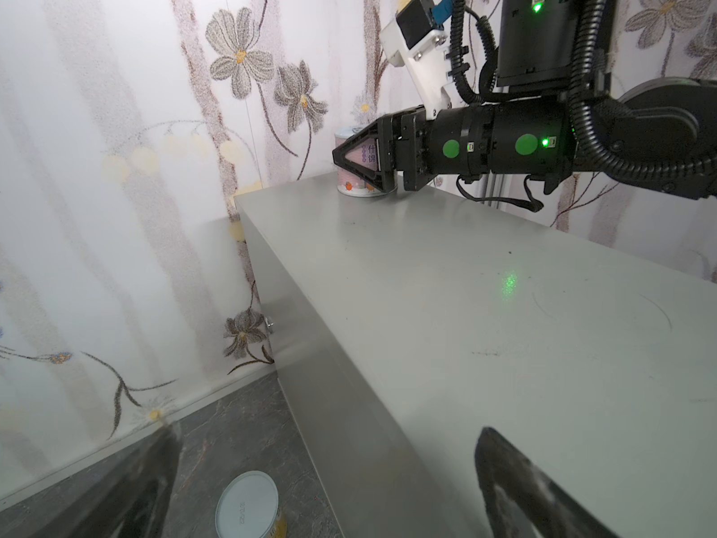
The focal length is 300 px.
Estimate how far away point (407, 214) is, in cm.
29.6
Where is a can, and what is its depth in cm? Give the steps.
Pixel: (248, 514)
Opposite edges: (218, 504), (279, 504)
Apparent size = 279 - 218 = 61 px
Real size ≈ 7.6 cm
Distance = focal length · real size / apparent size = 300 · 7.6 / 61 = 37.4 cm
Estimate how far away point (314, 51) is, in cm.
47.4
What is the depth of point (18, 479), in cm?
47.3
